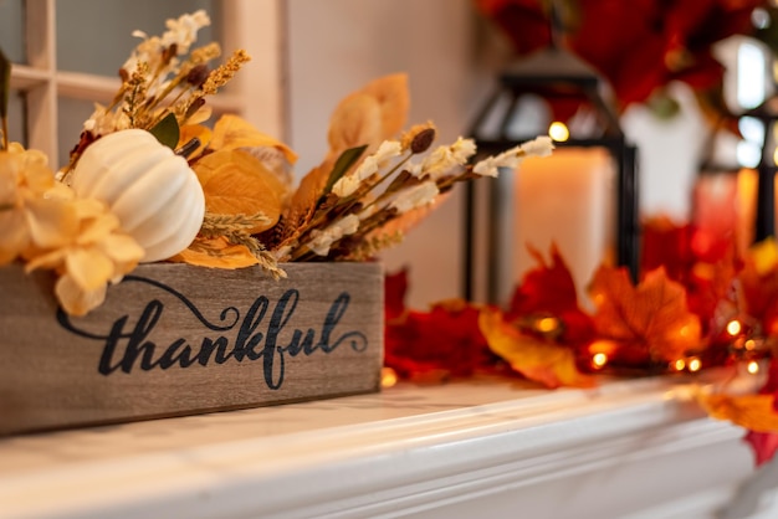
Ignore everything else; how wide is the black metal lantern @ (503, 135) (centimetres)? 14.5 centimeters.
Which has the lower depth value, the orange flower @ (88, 256) or the pillar candle @ (566, 211)? The orange flower.
What is the longest dimension of the yellow leaf @ (531, 354) (centimetres)? 9.0 centimeters.
What is the longest dimension of the white pumpkin (centimetres)? 7.6 centimeters.
